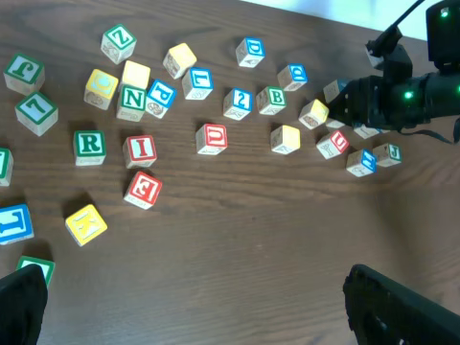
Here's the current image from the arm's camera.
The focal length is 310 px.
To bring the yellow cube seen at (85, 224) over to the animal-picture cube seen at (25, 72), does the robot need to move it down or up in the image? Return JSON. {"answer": "up"}
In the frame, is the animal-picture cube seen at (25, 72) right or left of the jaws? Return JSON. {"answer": "left"}
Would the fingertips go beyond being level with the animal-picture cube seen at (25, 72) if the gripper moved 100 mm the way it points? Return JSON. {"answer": false}
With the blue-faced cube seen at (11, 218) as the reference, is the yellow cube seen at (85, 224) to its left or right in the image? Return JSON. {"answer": "right"}
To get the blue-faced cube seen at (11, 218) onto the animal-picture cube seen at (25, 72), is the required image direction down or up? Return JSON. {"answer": "up"}
